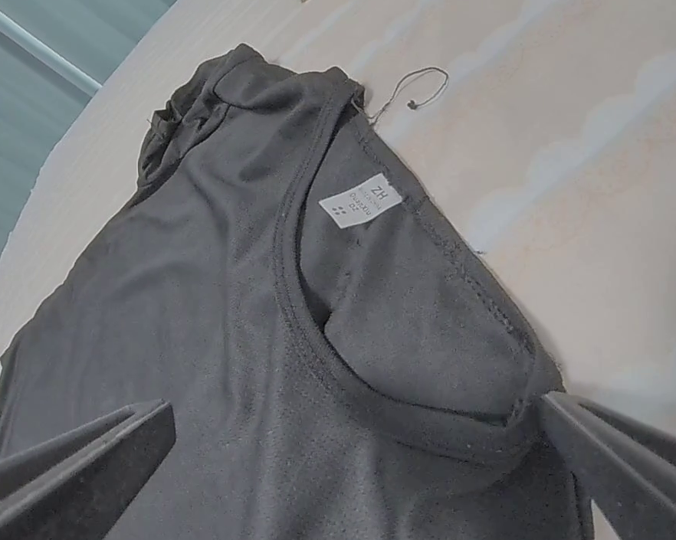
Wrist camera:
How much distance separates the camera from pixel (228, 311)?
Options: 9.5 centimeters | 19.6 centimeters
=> 19.6 centimeters
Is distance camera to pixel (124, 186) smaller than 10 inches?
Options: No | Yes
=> No
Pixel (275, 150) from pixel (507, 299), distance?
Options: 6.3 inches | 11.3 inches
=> 6.3 inches
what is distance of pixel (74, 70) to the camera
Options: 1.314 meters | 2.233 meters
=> 1.314 meters
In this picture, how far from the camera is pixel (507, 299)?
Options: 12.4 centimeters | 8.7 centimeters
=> 12.4 centimeters
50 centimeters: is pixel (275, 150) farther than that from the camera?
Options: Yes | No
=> No
